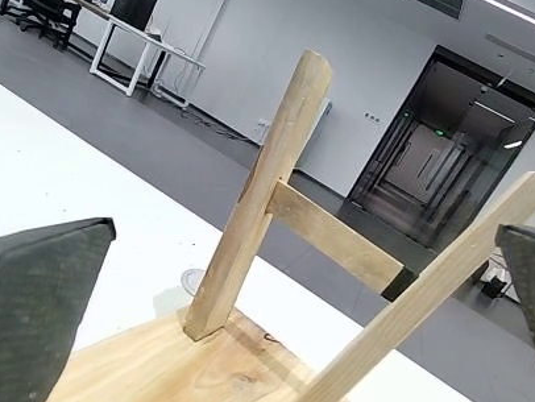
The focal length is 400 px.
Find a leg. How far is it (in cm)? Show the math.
Position in the image: (248, 224)
Edges: (197, 339), (322, 57)
Apparent size = sqrt((322 - 197)^2 + (339 - 57)^2) = 308 px
True size ≈ 20.9 cm
Distance from the camera = focal length * true size / apparent size = 400 * 20.9 / 308 = 27.1 cm
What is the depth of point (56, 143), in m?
0.489
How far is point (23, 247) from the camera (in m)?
0.065
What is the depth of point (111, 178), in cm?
48.1
